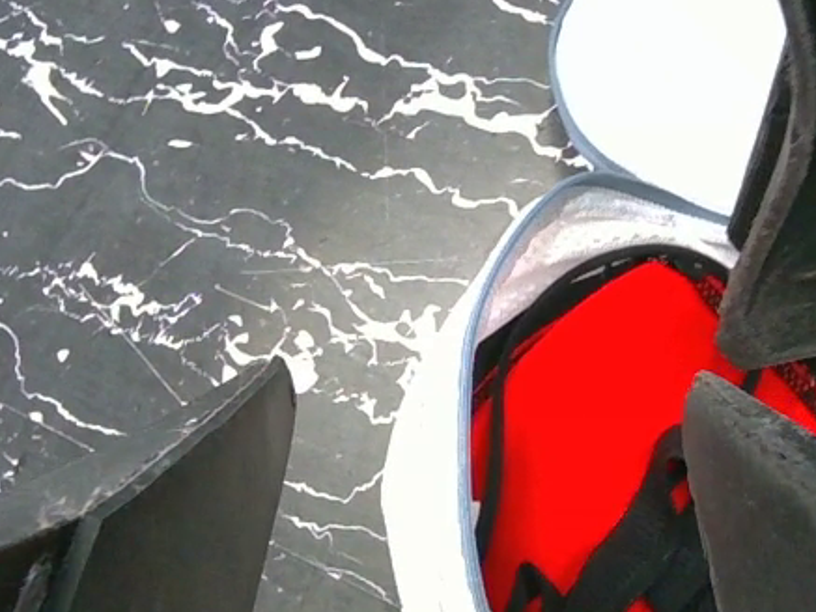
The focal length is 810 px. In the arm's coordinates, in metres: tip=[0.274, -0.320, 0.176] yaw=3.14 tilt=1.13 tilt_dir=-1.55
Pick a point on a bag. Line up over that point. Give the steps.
Bag: at (604, 215)
Spot straight below the gripper: (505, 430)
Error right in the picture: about 0.030 m
Error up in the picture: about 0.060 m
Picture right, in the arm's axes = (cos(yaw), sin(yaw)) = (cos(3.14), sin(3.14)) = (-1.000, 0.002)
Picture up, in the arm's axes = (-sin(yaw), cos(yaw)) = (-0.002, -1.000)
Move = error right * picture right + error up * picture up = 0.030 * (-1.000, 0.002) + 0.060 * (-0.002, -1.000) = (-0.030, -0.060) m
Goal = tip + move = (0.274, -0.320) + (-0.030, -0.060) = (0.244, -0.380) m
Distance to move = sqrt((-0.030)^2 + (-0.060)^2) = 0.067 m
Lined up to begin with (within 0.02 m)? 0.067 >= 0.02, so no
